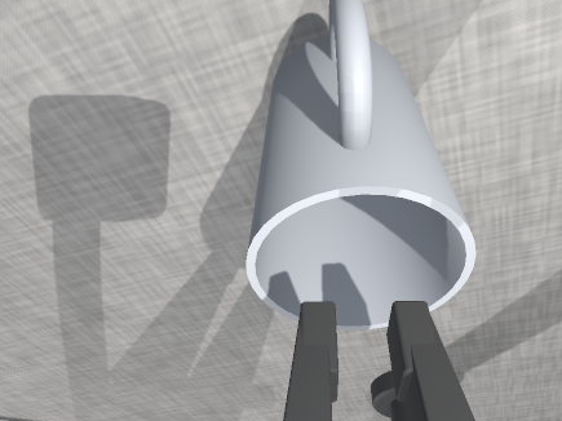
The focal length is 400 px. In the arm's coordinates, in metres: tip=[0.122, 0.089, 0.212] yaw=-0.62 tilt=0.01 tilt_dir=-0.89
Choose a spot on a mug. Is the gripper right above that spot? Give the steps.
Mug: pixel (317, 165)
Spot straight below the gripper: (336, 100)
Offset right in the image: about -0.012 m
Offset up in the image: about 0.032 m, ignoring height (the point only appears below the landing spot because of the viewpoint)
Image right, in the arm's axes = (cos(yaw), sin(yaw)) = (cos(-0.62), sin(-0.62)) = (0.814, -0.581)
Image up, in the arm's axes = (-sin(yaw), cos(yaw)) = (0.581, 0.814)
Move = offset right * image right + offset up * image up = -0.012 * (0.814, -0.581) + 0.032 * (0.581, 0.814) = (0.009, 0.033) m
Goal = tip + move = (0.122, 0.089) + (0.009, 0.033) = (0.131, 0.122) m
Distance to move = sqrt(0.009^2 + 0.033^2) = 0.034 m
Lined up (within 0.02 m)? 0.034 >= 0.02, so no
